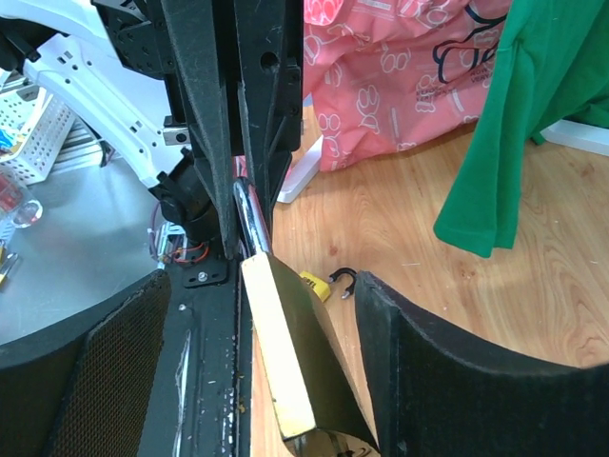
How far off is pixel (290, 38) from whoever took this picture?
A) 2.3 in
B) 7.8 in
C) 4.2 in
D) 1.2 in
B)
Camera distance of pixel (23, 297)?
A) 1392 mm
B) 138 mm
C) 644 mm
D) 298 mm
C)
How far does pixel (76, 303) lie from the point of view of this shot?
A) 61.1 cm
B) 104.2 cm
A)
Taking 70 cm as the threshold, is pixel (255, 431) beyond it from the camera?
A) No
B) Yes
A)
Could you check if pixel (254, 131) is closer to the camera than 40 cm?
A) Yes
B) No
A)
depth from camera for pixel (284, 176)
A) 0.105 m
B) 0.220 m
B)
